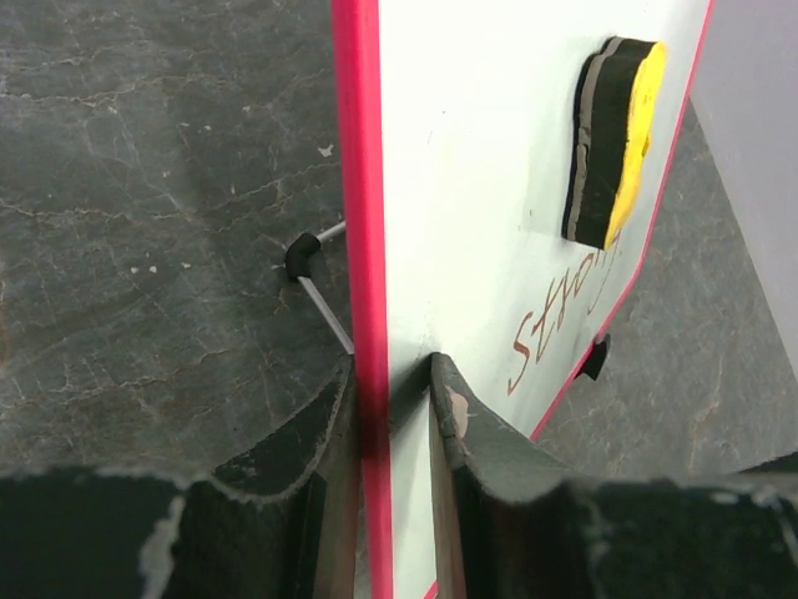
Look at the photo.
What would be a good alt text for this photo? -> A gripper holds the edge of a pink-framed whiteboard with an eraser and some handwriting on it, above a dark marbled surface.
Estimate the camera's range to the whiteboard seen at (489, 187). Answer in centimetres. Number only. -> 15.0
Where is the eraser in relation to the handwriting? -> The eraser is on the whiteboard, just above the handwriting.
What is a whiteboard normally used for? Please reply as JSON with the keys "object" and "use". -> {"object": "whiteboard", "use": "writing or drawing with markers that can be wiped off"}
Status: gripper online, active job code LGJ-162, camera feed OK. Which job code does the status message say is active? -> LGJ-162
